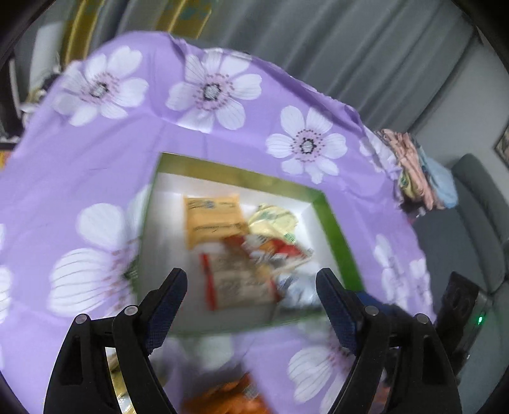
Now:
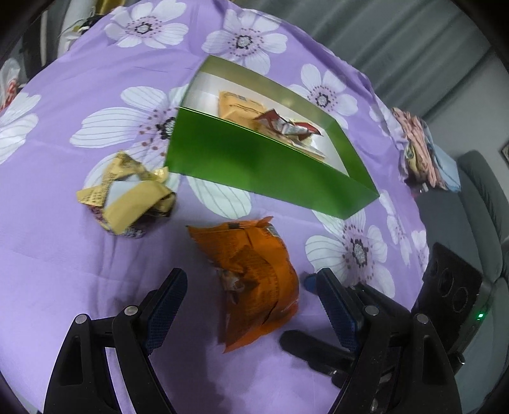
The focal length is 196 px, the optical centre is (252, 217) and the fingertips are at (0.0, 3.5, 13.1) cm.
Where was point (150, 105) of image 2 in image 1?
[110, 240]
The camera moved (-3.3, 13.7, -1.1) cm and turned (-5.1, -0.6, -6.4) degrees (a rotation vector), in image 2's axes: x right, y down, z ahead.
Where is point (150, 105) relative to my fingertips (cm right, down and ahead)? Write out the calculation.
In image 1: (110, 240)
Lens distortion: too large to triangulate
Depth ~ 19.9 cm
Right of the camera ~ -13.3 cm
Down from the camera ~ -14.6 cm
From the fingertips = (right, down, depth) - fingertips = (-13.3, -14.6, 19.9) - (0.0, 3.5, 13.1) = (-13.3, -18.1, 6.8) cm
Between the fingers? no
